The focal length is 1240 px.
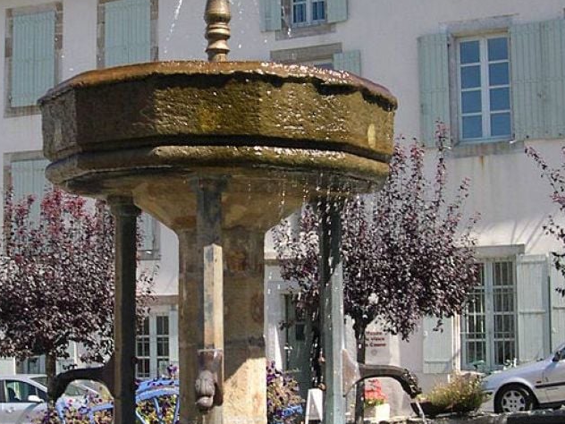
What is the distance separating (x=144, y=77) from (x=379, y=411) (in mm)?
11868

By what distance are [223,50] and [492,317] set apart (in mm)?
12535

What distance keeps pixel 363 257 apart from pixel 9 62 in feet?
33.0

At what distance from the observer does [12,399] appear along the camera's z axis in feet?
61.4

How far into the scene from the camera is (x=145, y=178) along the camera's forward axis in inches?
223

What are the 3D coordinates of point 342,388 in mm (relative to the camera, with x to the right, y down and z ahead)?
(295, 865, 6078)

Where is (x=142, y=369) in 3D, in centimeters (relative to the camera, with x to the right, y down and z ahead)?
(-232, 262, 2047)

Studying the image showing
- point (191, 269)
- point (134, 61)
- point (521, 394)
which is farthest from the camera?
point (134, 61)

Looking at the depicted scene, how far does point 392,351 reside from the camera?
18.2 meters

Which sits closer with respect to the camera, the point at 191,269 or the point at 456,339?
the point at 191,269

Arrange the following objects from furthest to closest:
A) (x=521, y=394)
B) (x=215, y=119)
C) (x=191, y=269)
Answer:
(x=521, y=394) > (x=191, y=269) > (x=215, y=119)

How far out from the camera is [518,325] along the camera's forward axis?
17.6m

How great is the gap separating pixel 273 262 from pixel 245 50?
3508 millimetres

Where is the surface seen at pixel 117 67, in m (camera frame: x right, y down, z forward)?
(-0.70, -0.62, 5.28)

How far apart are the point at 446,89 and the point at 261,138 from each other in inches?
522

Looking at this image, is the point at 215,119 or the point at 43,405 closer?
the point at 215,119

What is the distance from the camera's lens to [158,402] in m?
10.8

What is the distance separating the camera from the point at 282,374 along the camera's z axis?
534 inches

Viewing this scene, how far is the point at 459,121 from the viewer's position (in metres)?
18.3

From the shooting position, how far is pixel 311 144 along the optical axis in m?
5.37

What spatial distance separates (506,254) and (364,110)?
12.6 m

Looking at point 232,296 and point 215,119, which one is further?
point 232,296

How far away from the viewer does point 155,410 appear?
10512mm
